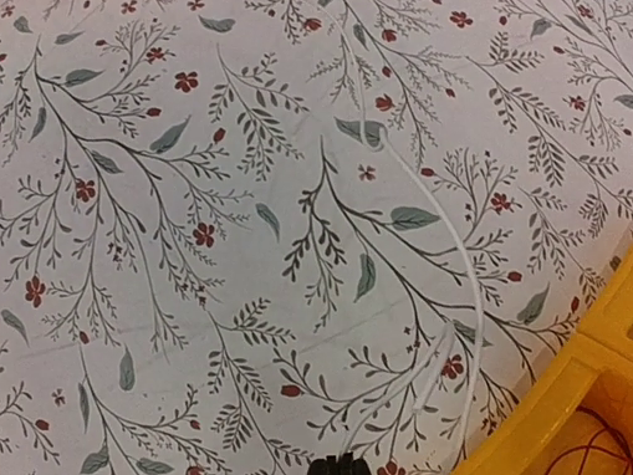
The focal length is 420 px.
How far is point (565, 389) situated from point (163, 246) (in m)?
0.24

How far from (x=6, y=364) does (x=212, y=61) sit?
0.25m

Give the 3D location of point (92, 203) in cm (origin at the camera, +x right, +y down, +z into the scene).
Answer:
(-14.2, -2.3, 24.3)

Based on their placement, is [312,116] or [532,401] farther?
[312,116]

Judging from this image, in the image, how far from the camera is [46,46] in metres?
0.26

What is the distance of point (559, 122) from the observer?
0.26m

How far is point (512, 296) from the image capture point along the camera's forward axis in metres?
0.24

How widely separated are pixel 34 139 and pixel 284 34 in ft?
0.62

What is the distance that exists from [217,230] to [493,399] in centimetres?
19.4

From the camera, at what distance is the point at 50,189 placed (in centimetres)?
24.4

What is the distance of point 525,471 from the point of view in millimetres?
217

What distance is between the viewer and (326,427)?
224 mm

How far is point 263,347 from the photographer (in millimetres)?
231

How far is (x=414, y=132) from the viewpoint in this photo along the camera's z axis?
0.26 metres

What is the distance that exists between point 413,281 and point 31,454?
0.28 meters

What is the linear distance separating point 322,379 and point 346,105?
166 millimetres

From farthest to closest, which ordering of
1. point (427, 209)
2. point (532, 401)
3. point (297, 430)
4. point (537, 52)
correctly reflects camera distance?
point (537, 52) → point (427, 209) → point (297, 430) → point (532, 401)

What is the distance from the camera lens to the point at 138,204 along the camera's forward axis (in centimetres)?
24.4

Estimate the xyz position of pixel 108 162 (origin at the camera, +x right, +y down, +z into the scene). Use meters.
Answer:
(-0.133, -0.049, 0.248)

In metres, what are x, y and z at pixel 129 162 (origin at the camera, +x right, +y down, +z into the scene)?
(-0.118, -0.048, 0.248)

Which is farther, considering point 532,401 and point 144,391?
point 144,391

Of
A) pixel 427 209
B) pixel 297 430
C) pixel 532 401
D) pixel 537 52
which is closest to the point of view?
pixel 532 401
